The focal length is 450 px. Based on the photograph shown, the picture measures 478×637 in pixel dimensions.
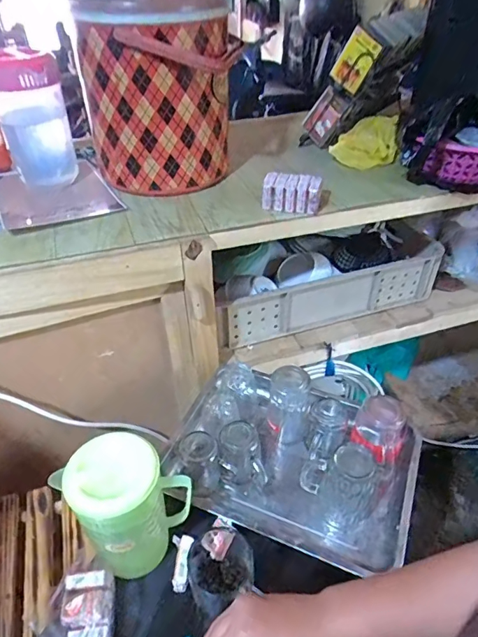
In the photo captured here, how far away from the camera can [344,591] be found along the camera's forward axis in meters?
0.409

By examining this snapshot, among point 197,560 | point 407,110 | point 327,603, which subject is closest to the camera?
point 327,603

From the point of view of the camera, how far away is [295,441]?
80.8 cm

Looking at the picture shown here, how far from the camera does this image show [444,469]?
1488 mm

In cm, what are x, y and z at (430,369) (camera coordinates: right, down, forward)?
(67.1, 17.7, 159.0)

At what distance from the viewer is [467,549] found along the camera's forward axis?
410 millimetres

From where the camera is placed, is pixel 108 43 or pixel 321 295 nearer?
pixel 108 43

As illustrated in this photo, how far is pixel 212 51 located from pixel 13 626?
3.189 feet

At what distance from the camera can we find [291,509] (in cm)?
71.1

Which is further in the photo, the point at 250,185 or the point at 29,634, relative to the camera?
the point at 250,185

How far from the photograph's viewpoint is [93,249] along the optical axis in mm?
746

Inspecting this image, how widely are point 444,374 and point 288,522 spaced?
111.0cm

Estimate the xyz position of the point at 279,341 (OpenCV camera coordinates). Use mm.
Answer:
(94, 52, 1041)

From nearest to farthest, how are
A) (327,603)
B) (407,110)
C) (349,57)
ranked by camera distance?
(327,603) < (349,57) < (407,110)

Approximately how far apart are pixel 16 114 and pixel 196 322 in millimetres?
498

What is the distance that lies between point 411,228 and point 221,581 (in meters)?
0.973

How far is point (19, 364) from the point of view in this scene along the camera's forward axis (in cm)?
83.0

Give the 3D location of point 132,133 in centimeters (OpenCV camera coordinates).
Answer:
(-19.0, -32.9, 81.0)

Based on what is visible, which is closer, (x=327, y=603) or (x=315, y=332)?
(x=327, y=603)

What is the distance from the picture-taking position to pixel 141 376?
3.108 ft

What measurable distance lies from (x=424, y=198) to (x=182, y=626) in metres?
0.819

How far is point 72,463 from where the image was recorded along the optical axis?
0.539 meters

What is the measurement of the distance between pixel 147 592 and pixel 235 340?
527 mm
